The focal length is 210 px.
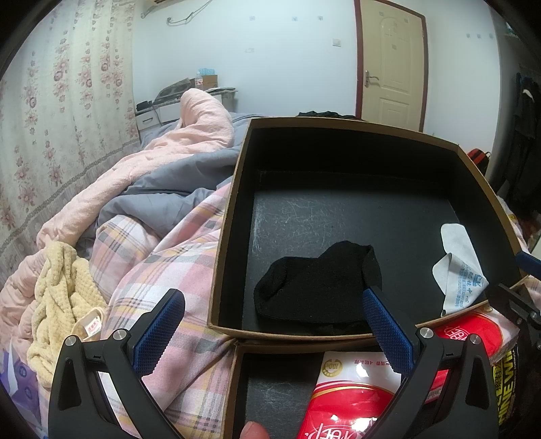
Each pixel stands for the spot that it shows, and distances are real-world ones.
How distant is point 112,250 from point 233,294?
0.196 meters

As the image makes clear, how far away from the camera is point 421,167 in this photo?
253mm

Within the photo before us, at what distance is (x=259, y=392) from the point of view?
0.121 meters

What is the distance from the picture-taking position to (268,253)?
213 mm

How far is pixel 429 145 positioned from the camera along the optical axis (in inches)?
8.67

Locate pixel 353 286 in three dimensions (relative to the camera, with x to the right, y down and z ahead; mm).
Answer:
(73, 51, 173)

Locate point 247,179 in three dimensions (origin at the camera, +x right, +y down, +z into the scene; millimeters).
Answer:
(-28, -55, 221)

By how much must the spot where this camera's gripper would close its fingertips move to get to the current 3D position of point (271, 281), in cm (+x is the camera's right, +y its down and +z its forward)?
(-0.1, 1.2, 5.3)

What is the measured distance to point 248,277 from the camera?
0.645 ft

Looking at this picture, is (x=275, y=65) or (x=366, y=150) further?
(x=275, y=65)

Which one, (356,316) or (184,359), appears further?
(356,316)

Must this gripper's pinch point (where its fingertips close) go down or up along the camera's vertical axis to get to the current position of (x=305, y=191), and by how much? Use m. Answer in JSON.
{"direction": "up", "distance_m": 0.084}

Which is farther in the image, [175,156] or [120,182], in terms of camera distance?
[175,156]

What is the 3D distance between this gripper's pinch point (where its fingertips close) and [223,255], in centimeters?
4.0

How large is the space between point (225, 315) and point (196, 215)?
0.186m

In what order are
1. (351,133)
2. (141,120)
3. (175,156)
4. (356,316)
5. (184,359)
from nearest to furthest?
(184,359)
(356,316)
(351,133)
(175,156)
(141,120)

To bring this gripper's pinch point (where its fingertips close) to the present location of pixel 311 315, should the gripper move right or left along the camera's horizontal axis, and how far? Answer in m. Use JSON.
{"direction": "right", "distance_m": 0.033}

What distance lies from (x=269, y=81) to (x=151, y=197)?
206.1 cm

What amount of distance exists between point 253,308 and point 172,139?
1.599ft

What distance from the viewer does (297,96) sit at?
183.4 cm

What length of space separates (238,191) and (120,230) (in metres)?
0.194

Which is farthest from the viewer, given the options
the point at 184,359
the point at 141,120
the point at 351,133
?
the point at 141,120

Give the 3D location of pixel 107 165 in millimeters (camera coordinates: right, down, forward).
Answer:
(-1369, -529, 1256)

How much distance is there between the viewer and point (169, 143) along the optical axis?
45.3 centimetres

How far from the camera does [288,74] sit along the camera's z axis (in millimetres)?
1683

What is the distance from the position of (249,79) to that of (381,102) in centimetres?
138.3

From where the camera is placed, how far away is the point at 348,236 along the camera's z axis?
22.1cm
